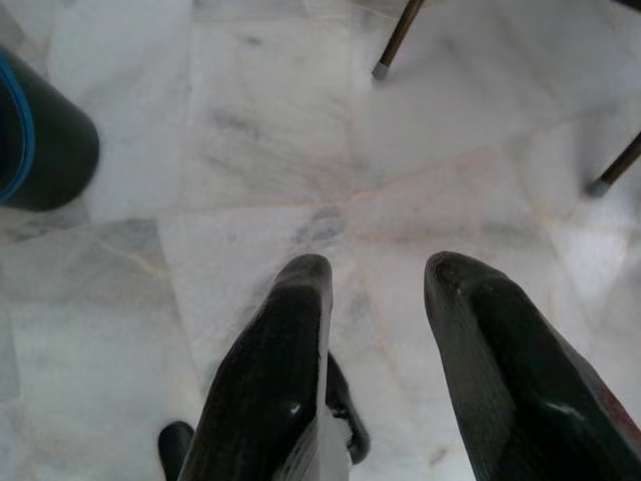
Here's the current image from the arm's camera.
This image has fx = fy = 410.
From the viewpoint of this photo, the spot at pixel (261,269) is 72.2 centimetres away.
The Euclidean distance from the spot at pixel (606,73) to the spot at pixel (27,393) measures 128.6 centimetres.
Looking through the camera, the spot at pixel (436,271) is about 9.2 centimetres away.
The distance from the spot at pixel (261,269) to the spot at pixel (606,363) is 59.7 centimetres.
